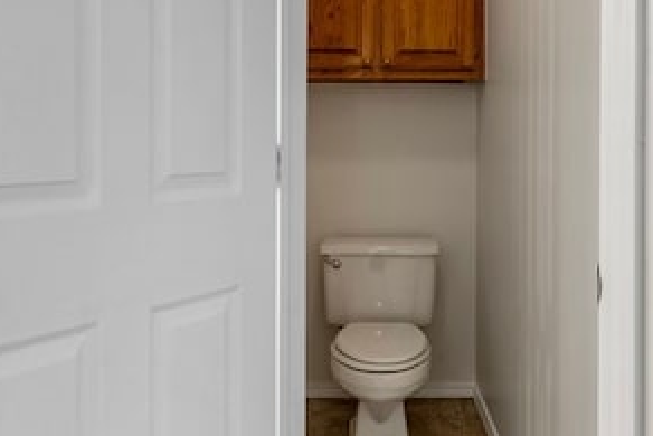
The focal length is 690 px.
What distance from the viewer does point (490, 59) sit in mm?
2706

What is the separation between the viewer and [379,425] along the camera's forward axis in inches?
101

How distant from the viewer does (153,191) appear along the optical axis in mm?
1195

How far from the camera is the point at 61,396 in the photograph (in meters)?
1.10

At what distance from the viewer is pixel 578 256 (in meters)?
1.53

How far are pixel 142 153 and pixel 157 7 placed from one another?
250 mm

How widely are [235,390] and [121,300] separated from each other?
35cm

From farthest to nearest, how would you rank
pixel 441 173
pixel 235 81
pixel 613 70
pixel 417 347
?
pixel 441 173 → pixel 417 347 → pixel 235 81 → pixel 613 70

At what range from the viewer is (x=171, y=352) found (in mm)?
1267

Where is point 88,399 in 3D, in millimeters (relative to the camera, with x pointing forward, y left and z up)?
(1140, 368, -277)

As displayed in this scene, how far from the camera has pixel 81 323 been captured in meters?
1.12

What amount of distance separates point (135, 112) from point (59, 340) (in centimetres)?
37

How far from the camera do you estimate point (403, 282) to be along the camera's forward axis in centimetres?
289

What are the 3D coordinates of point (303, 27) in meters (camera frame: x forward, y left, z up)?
(1.44, 0.05, 0.41)

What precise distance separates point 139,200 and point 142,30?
0.92ft

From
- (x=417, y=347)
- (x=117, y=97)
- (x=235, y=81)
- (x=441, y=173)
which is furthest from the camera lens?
(x=441, y=173)

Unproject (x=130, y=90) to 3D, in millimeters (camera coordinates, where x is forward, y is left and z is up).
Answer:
(1130, 316, 211)

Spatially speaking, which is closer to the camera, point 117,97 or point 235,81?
point 117,97

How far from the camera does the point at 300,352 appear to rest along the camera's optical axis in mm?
1538

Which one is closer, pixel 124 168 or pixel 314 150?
pixel 124 168

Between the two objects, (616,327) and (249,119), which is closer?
(616,327)

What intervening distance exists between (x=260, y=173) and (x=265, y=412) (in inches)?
19.3

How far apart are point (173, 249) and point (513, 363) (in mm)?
1447
